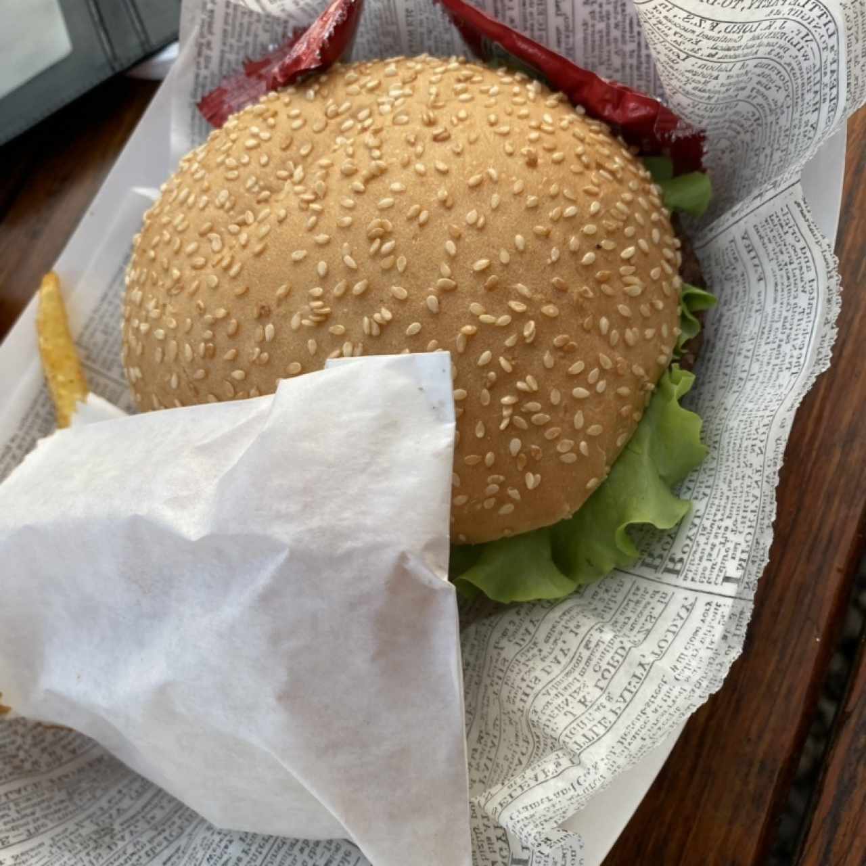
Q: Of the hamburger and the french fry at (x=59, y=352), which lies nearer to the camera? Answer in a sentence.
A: Pretty sure it's the hamburger.
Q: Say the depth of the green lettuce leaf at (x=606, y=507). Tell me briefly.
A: 0.271 metres or so.
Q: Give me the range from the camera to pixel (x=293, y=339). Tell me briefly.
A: Around 0.259 metres.
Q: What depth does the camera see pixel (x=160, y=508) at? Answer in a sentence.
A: The depth is 0.235 metres.
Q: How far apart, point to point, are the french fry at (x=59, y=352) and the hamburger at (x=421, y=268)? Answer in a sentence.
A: My estimate is 0.104 metres.
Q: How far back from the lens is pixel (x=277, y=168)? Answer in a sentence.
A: That's 0.277 metres.
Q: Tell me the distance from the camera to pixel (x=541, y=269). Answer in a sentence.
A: It's 0.255 metres away.
